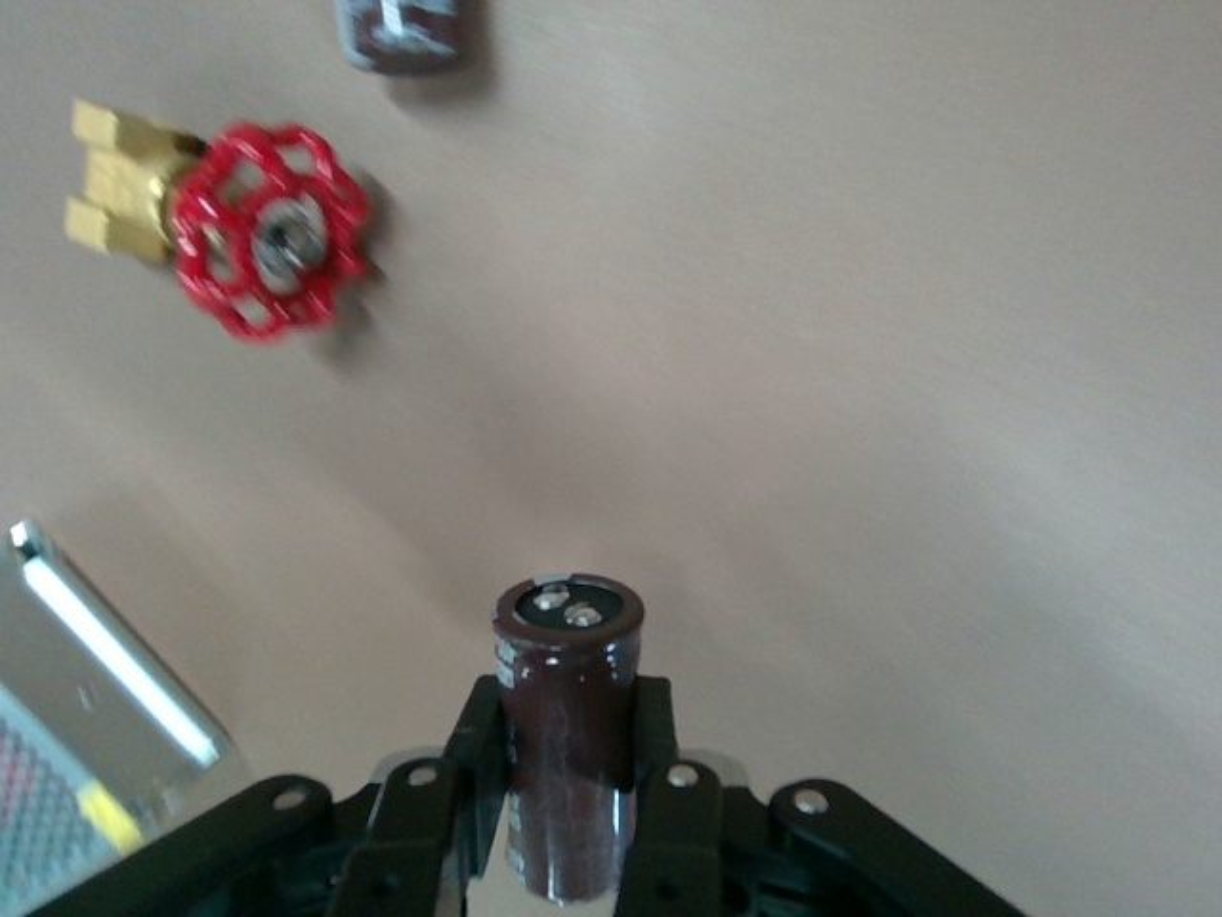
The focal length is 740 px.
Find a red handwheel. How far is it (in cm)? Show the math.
Position in the image: (264, 228)
Edges: (269, 128), (269, 341)
Size in pixels = 341 - 128 = 213 px
Actual size: about 4.8 cm
Depth = focal length * actual size / size in pixels = 740 * 4.8 / 213 = 16.7 cm
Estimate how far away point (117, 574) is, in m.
0.241
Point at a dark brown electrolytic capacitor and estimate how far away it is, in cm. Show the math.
Position in the image: (392, 37)
Edges: (340, 37), (459, 37)
Size in pixels = 459 - 340 = 119 px
Actual size: about 2.6 cm
Depth = focal length * actual size / size in pixels = 740 * 2.6 / 119 = 16.2 cm
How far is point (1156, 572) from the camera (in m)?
0.201
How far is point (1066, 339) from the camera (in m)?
0.188
